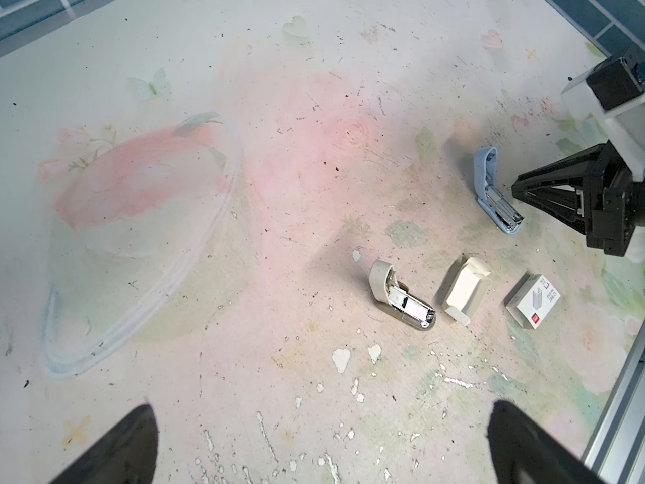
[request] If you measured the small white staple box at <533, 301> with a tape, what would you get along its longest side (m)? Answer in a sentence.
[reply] Physically, the small white staple box at <533, 301> is about 0.058 m in length.
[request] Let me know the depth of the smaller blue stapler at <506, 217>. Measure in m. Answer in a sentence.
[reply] The smaller blue stapler at <506, 217> lies at roughly 0.407 m from the camera.
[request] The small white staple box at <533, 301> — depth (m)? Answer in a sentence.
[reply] The distance between the camera and the small white staple box at <533, 301> comes out to 0.376 m.
